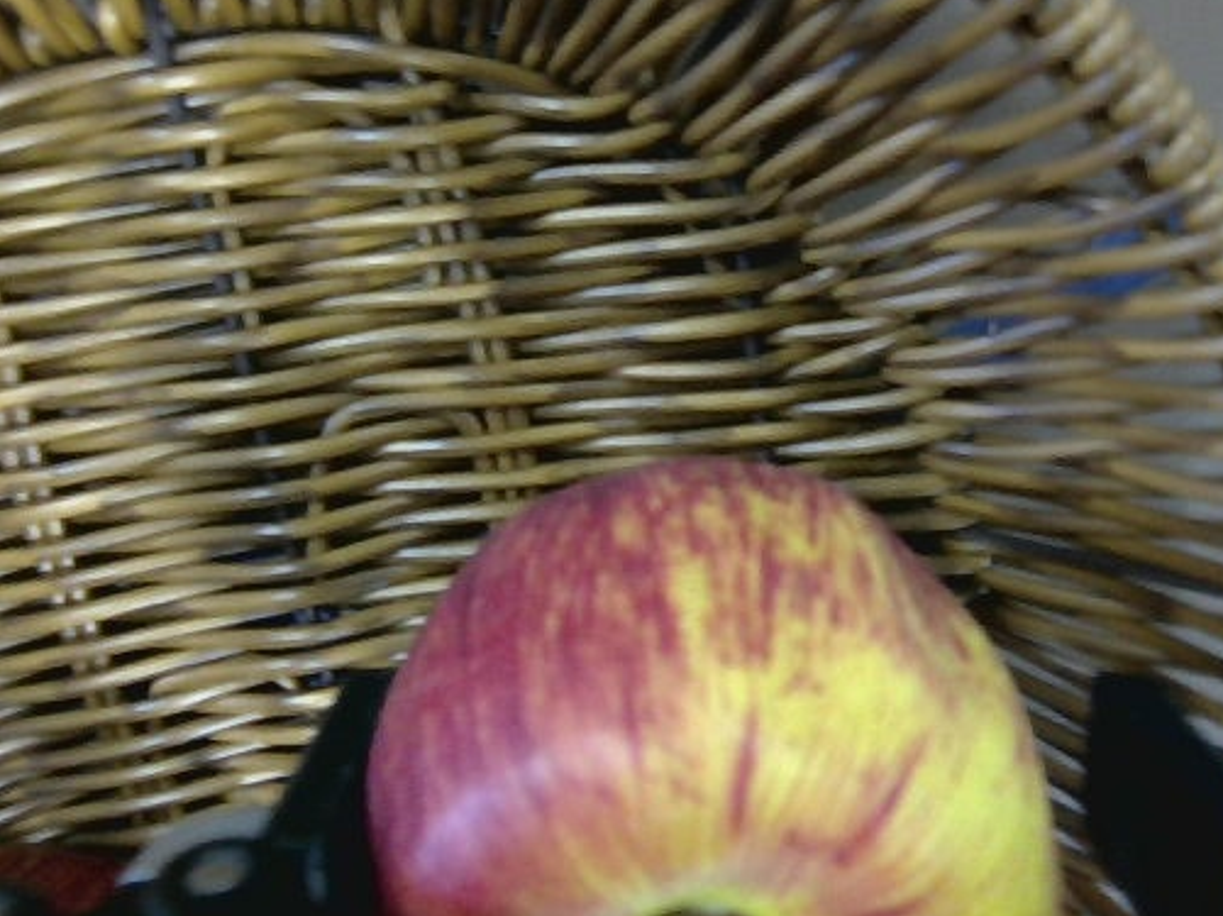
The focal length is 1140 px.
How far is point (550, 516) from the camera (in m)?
0.126
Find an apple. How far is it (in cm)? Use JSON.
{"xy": [706, 702], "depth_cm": 10.4}
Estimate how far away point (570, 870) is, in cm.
10.3
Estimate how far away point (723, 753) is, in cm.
10.3
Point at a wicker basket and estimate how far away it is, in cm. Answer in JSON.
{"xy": [572, 116], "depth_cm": 17.2}
